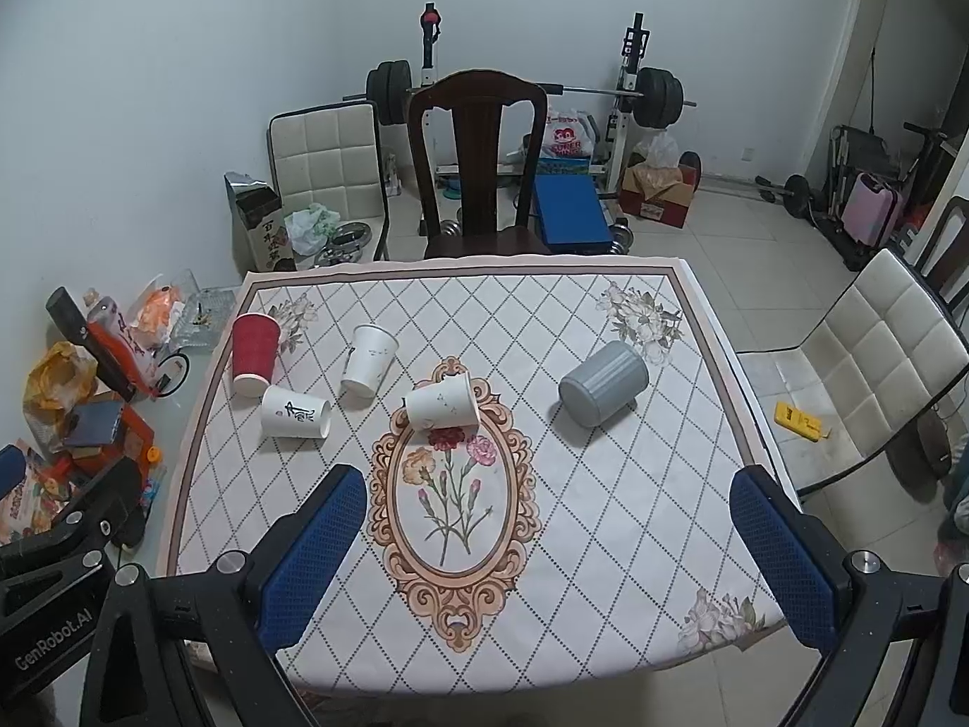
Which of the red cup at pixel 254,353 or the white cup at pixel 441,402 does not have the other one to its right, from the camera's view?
The white cup
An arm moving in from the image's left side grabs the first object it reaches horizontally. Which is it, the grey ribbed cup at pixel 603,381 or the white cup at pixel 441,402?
The white cup
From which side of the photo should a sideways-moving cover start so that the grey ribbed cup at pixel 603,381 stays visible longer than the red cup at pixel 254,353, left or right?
Left
